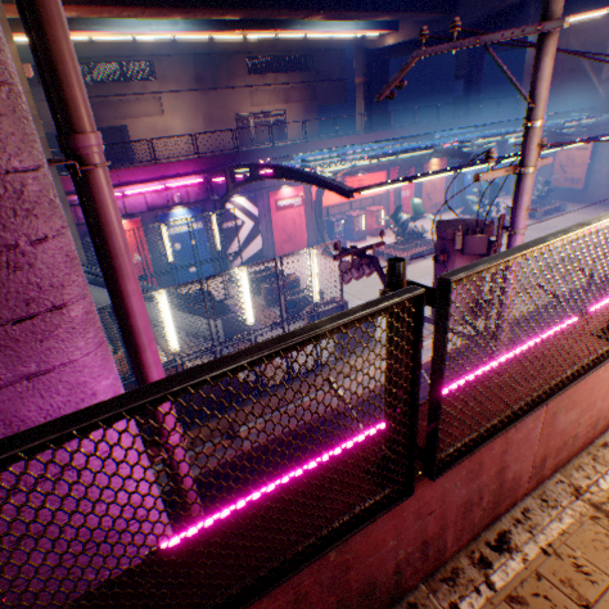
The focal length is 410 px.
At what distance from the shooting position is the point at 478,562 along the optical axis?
2.85 m

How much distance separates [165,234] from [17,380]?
18451 millimetres

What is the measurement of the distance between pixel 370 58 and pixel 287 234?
2160cm

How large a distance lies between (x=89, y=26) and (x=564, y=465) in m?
29.1

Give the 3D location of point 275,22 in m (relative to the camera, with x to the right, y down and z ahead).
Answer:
(-2.00, -18.80, 28.44)

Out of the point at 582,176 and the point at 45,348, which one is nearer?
the point at 45,348

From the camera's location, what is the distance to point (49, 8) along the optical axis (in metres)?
2.41

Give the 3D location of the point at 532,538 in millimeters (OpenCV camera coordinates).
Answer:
(1673, 1732, 3006)

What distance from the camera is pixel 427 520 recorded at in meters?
2.49

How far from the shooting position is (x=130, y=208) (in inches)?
881

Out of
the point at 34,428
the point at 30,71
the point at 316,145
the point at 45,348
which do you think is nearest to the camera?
the point at 34,428

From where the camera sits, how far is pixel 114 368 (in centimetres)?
297

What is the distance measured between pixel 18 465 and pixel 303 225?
88.8 feet

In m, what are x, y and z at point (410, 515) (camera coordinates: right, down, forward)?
(0.61, 1.23, 2.35)

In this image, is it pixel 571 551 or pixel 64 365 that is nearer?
pixel 64 365

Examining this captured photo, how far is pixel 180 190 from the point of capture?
928 inches

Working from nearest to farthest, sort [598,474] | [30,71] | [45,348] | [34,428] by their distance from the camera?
[34,428]
[45,348]
[598,474]
[30,71]

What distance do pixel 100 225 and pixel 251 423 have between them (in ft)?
37.5

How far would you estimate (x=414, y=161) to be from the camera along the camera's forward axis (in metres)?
29.0

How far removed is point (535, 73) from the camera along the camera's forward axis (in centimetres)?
512

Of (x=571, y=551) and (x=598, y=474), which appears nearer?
(x=571, y=551)

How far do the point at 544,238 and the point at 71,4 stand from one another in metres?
23.2

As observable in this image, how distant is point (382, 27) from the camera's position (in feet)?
108
